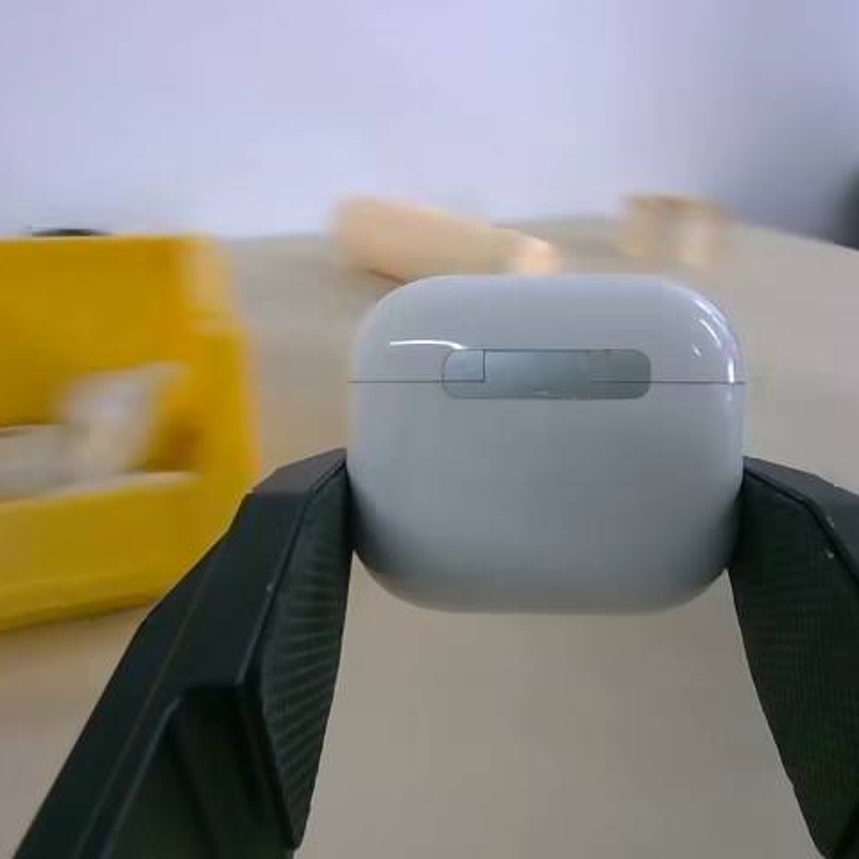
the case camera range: 8.8 cm
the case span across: 5.1 cm
